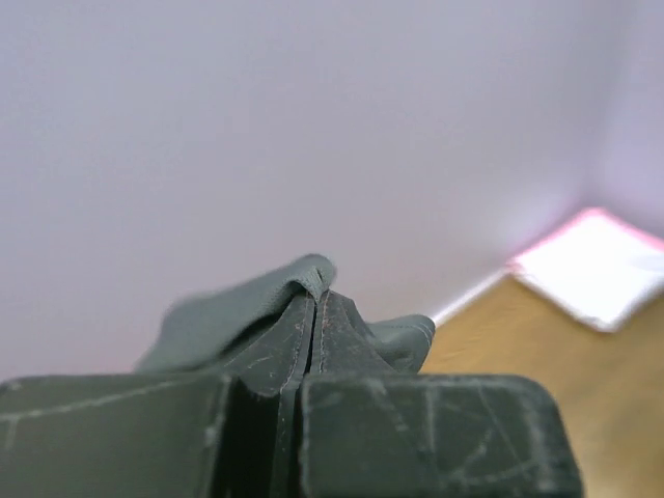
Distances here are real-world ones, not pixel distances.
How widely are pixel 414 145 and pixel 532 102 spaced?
0.794 feet

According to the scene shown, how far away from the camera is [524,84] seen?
61.7cm

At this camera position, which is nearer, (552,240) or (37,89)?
(37,89)

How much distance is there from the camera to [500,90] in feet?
1.966

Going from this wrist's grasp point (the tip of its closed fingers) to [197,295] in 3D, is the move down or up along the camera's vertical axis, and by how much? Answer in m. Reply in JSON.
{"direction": "down", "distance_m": 0.034}

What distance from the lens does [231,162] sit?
440 mm

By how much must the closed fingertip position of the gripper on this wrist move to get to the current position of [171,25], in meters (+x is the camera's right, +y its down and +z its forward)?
(-0.134, -0.213, 0.195)

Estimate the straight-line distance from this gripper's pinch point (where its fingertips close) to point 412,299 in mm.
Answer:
619

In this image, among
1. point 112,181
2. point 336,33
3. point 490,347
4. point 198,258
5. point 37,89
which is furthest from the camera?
point 490,347

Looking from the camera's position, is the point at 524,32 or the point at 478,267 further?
the point at 478,267

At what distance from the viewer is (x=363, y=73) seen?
46.5cm

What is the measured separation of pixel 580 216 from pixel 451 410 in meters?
1.018

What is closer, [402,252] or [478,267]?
[402,252]

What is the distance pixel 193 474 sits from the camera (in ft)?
0.108

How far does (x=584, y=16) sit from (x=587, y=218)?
42.5 centimetres

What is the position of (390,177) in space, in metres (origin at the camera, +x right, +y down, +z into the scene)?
(0.079, -0.109, 0.575)

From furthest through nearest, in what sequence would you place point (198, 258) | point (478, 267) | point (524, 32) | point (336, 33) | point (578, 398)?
1. point (478, 267)
2. point (578, 398)
3. point (524, 32)
4. point (198, 258)
5. point (336, 33)

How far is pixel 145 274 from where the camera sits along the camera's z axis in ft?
1.500

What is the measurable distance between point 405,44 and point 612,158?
583 millimetres

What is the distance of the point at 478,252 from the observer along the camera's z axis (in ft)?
2.586

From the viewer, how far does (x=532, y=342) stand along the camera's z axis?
719 millimetres

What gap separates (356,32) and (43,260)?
39.7 centimetres

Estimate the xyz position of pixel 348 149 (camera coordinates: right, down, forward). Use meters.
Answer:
(0.017, -0.132, 0.511)

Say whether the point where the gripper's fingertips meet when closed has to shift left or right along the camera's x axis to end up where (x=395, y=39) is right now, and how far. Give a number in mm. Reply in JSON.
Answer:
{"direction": "right", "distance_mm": 76}

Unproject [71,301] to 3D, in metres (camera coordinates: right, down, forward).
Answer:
(-0.281, 0.050, 0.429)

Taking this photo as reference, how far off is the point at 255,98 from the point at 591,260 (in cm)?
70.9

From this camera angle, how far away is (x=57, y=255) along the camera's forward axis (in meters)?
0.397
